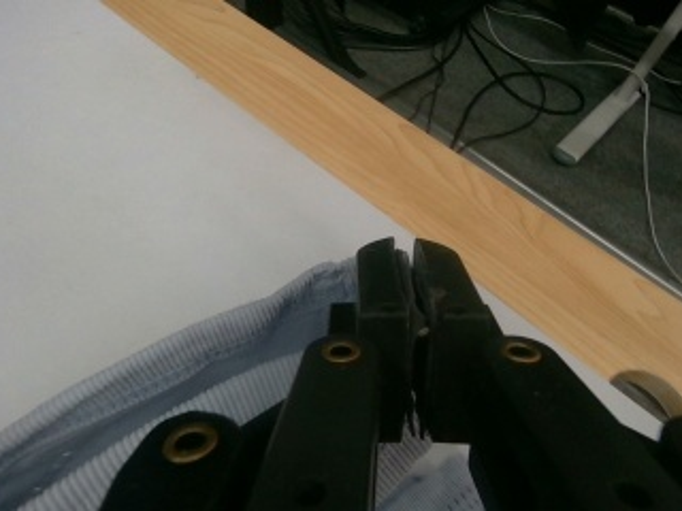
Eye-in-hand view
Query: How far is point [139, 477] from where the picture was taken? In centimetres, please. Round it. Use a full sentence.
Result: In camera coordinates, point [139, 477] has a depth of 5 centimetres.
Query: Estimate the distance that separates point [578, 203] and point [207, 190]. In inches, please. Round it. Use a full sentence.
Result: Measured in 3D, the distance from point [578, 203] to point [207, 190] is 45 inches.
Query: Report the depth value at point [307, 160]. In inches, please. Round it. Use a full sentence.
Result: The estimated depth of point [307, 160] from the camera is 12 inches.
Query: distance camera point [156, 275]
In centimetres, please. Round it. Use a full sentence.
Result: The camera sees point [156, 275] at a depth of 24 centimetres.
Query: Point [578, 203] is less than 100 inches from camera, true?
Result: Yes.
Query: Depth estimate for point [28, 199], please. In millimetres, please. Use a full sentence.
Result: Along the camera's viewing axis, point [28, 199] is 262 millimetres out.
